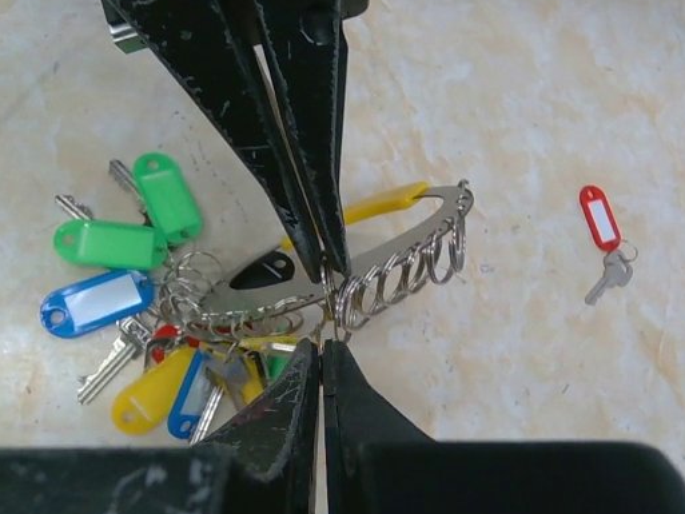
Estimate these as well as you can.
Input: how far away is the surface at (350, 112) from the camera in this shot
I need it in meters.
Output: About 0.313 meters from the camera.
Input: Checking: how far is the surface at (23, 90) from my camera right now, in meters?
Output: I'd estimate 0.247 meters.
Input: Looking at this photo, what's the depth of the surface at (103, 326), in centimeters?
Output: Roughly 23.3 centimeters from the viewpoint.
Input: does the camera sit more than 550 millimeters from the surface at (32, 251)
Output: nope
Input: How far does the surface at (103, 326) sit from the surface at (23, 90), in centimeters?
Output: My estimate is 11.9 centimeters.
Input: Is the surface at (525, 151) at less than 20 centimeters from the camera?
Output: nope
